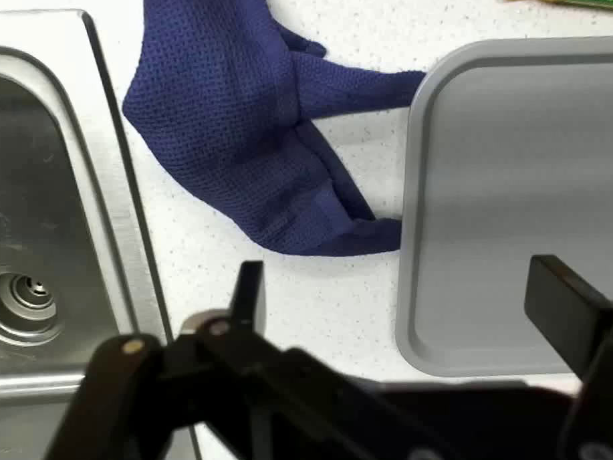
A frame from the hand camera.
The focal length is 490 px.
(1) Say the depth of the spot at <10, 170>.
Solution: 52.4 centimeters.
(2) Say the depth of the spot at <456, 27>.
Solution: 35.1 centimeters.
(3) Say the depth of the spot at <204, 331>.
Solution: 11.4 centimeters.
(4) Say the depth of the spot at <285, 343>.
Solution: 47.1 centimeters.
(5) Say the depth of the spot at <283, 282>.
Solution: 44.1 centimeters.
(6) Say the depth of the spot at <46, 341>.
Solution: 63.1 centimeters.
